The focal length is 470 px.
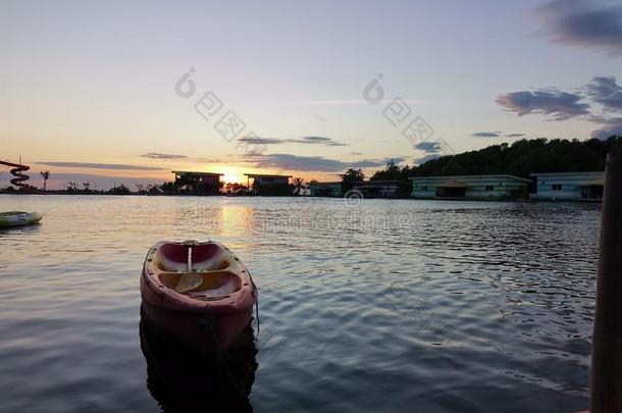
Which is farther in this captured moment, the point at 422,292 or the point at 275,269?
the point at 275,269

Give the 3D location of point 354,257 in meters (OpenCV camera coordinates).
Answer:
(1.81, 2.13, 19.50)

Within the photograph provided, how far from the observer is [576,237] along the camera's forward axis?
1095 inches

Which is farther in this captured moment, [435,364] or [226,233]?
[226,233]

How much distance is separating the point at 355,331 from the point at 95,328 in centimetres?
532

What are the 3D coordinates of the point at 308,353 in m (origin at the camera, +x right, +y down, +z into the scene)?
(-0.04, 2.58, 8.18)

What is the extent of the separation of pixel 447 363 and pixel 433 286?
6190 millimetres

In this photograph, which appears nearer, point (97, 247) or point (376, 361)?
point (376, 361)

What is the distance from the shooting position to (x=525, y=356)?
8.12 metres

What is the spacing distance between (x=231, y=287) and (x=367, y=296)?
14.2 feet

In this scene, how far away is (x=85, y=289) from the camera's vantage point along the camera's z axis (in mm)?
13336

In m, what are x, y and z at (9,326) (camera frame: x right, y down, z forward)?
(-6.22, 2.48, 9.62)

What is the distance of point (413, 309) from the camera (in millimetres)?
11094

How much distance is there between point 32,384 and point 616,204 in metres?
7.67

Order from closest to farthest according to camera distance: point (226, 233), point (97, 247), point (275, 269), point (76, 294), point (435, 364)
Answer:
point (435, 364) < point (76, 294) < point (275, 269) < point (97, 247) < point (226, 233)

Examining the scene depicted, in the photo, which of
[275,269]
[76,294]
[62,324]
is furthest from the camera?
[275,269]

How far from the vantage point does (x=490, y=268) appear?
1702 cm

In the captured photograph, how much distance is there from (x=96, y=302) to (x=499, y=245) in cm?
1977

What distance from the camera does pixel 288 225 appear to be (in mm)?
36500

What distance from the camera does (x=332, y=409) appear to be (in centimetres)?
615

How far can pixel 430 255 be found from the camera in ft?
66.4

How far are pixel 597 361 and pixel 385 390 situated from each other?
3642mm

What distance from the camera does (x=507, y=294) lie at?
1284 centimetres
